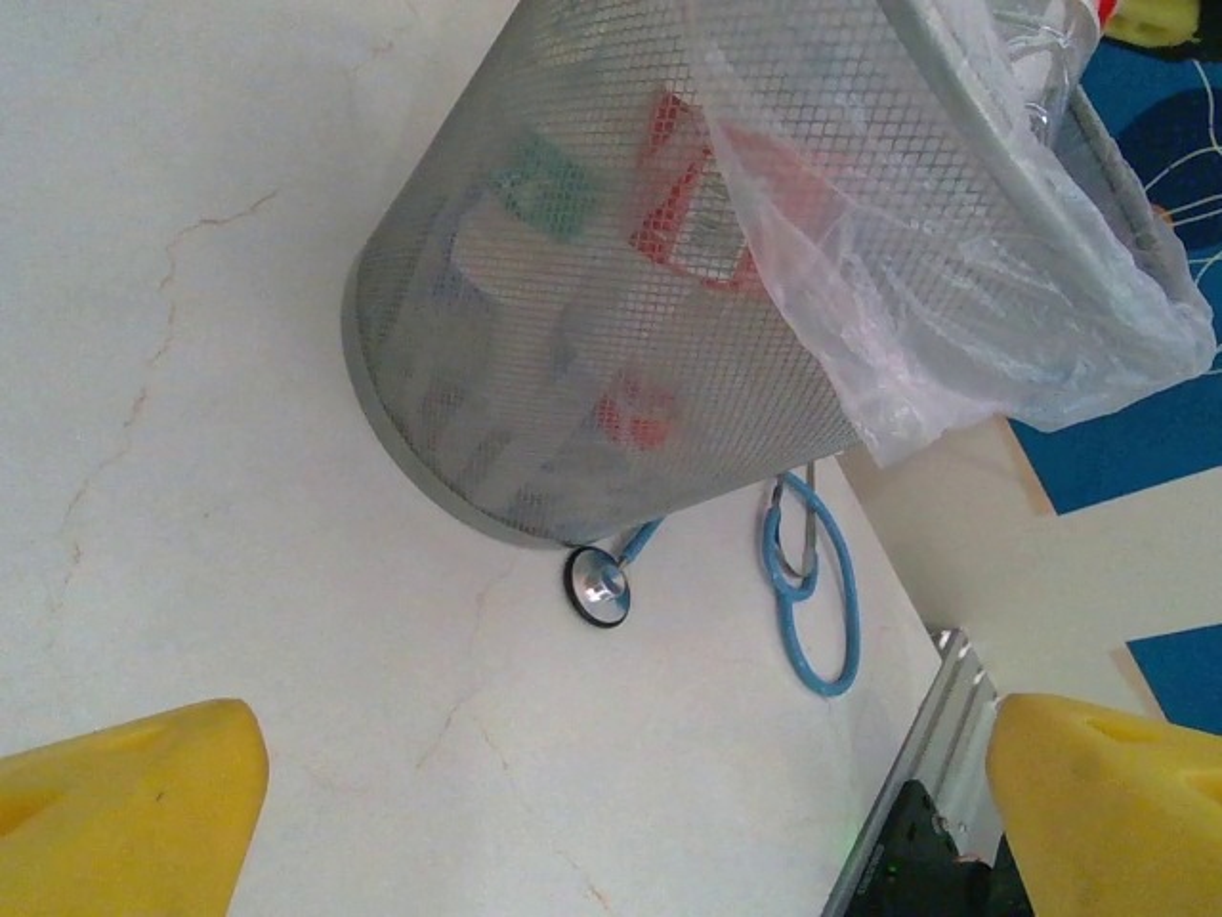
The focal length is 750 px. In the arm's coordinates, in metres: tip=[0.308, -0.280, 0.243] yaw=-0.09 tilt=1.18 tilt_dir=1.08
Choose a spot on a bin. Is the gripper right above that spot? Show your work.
Bin: pixel (573, 344)
Where the gripper would land: (139, 860)
Gap right in the picture ≈ 0.063 m
Gap up in the picture ≈ 0.162 m
Picture right, in the arm's axes = (cos(yaw), sin(yaw)) = (cos(-0.09), sin(-0.09)) = (0.996, -0.090)
Picture up, in the arm's axes = (-sin(yaw), cos(yaw)) = (0.090, 0.996)
Move = gap right × picture right + gap up × picture up = 0.063 × (0.996, -0.090) + 0.162 × (0.090, 0.996) = (0.077, 0.156) m
Goal = tip + move = (0.308, -0.280) + (0.077, 0.156) = (0.385, -0.124) m
Distance to move = √(0.077² + 0.156²) = 0.174 m
Lined up (within 0.02 m)? 0.174 ≥ 0.02, so no
